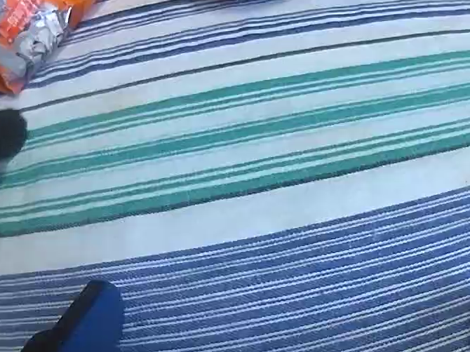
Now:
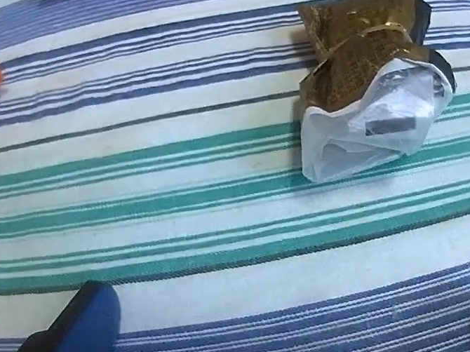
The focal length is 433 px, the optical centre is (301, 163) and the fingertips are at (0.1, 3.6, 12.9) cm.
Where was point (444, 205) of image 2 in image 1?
[418, 144]
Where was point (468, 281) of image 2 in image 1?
[442, 208]
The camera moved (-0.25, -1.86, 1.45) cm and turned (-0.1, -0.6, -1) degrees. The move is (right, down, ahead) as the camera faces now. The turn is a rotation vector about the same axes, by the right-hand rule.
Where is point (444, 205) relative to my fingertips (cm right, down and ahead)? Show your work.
Match in image 1: (418, 144)
Lens distortion: small
Without the rotation = (418, 144) rotated by (0.1, 0.6, 1) degrees = (423, 145)
Shift in y = 145 - 205 = -60 px
Pixels from centre = 145 - 163 = -18 px
Depth = (focal length · move down - pixels from centre · move ahead) / shift = (433 · (-1.86) - (-18) · 1.45) / (-60) = (-805.38 - (-26.1)) / (-60) = -779.28 / (-60) = 13.0 cm
Right of the camera ≈ 4.5 cm
Down from the camera ≈ 1.3 cm
Offset = (right, down, depth) - fingertips = (4.5, 1.3, 13.0) - (0.1, 3.6, 12.9) = (4.4, -2.3, 0.1) cm
Between the fingers? no
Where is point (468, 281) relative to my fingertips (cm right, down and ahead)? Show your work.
Match in image 1: (442, 208)
Lens distortion: too large to triangulate
Depth by eye ≈ 11.1 cm
Right of the camera ≈ 4.7 cm
Down from the camera ≈ 3.3 cm
Offset = (right, down, depth) - fingertips = (4.7, 3.3, 11.1) - (0.1, 3.6, 12.9) = (4.6, -0.3, -1.8) cm
Between the fingers? maybe
